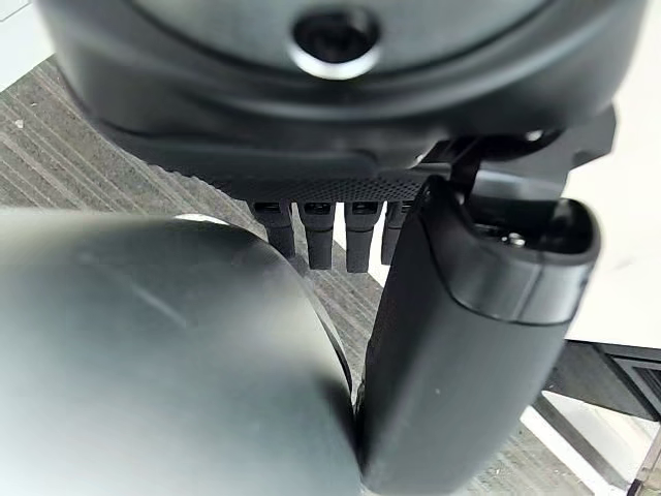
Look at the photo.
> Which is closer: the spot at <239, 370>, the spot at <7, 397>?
That would be the spot at <7, 397>.
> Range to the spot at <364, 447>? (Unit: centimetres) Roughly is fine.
Approximately 9 cm.
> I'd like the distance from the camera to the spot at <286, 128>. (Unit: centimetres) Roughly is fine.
Roughly 5 cm from the viewpoint.
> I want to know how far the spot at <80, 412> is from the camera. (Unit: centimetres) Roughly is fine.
4 cm, roughly.
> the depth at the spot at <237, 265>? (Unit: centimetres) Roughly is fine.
The depth is 8 cm.
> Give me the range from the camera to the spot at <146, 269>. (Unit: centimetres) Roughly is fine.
About 6 cm.
